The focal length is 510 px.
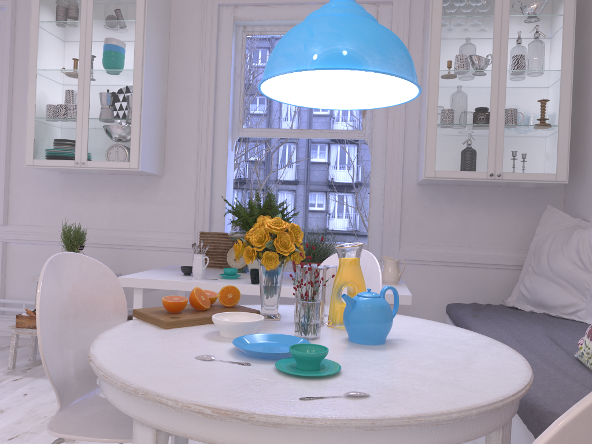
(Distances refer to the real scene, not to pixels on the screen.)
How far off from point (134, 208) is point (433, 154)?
2138mm

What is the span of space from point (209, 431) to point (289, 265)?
8.75 feet

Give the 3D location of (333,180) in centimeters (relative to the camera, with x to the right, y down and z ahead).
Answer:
(50, -56, 689)

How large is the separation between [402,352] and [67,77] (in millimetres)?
3027

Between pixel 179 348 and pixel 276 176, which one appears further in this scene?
pixel 276 176

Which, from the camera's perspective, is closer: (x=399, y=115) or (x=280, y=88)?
(x=280, y=88)

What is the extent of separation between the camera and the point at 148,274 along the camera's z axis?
2841 millimetres

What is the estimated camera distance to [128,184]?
376cm

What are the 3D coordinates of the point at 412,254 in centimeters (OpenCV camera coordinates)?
(78, 22, 345)

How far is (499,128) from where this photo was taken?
3.01 m

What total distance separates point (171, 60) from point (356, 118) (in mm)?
1400

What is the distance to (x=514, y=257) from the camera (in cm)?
336

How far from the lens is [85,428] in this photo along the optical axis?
1227 mm

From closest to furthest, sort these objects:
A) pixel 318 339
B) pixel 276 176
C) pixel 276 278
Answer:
pixel 318 339 → pixel 276 278 → pixel 276 176

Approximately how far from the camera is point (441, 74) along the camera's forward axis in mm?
3063

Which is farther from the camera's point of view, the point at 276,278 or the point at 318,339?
the point at 276,278

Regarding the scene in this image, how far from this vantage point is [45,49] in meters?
3.42

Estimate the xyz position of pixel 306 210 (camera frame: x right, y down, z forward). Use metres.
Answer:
(0.14, -0.15, 6.94)

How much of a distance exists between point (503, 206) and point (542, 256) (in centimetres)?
47

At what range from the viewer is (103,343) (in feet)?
4.24

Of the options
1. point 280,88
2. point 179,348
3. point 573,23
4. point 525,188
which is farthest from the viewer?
point 525,188

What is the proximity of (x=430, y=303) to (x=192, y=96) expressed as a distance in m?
2.21

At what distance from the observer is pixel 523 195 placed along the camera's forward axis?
3.37m
